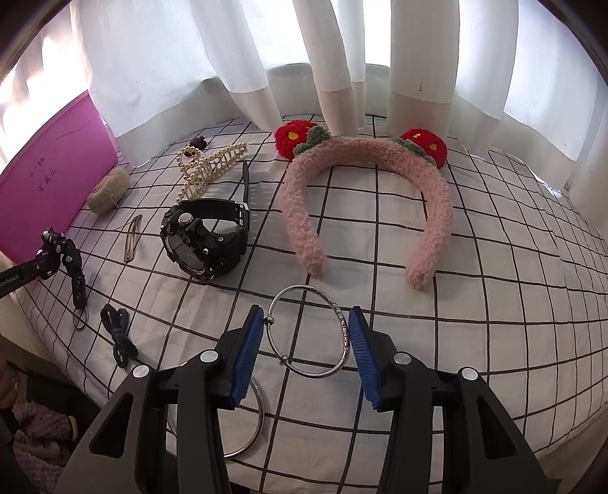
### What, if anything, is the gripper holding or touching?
The gripper is holding a thin silver ring, which looks like a bangle, between its blue fingertips.

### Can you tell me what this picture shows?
A gripper's two blue-tipped fingers are at a silver ring above a white cloth with black grid lines, where a fuzzy headband, a black watch and other small items lie in front of white curtains.

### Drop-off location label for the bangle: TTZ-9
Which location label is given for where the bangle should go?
The bangle should go to the location labelled TTZ-9.

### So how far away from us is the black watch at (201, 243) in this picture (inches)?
5.5

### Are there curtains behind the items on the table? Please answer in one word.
Yes

